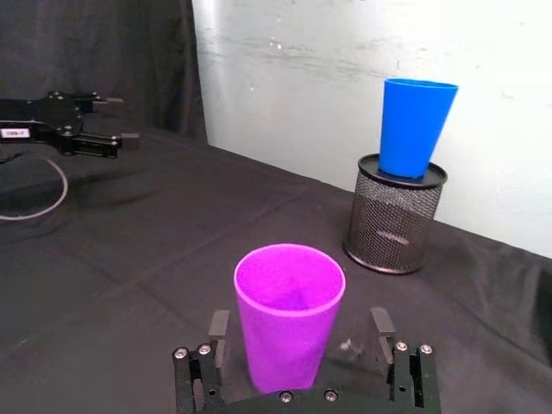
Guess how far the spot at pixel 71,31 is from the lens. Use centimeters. It's about 71.5 centimeters away.
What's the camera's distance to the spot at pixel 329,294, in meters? Close to 0.199 meters.
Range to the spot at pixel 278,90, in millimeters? The depth is 890 millimeters.
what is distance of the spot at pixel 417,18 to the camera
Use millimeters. I'd estimate 643 millimeters.
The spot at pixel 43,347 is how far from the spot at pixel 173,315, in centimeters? Looks like 8.9 centimeters.
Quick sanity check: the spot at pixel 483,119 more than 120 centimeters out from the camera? no
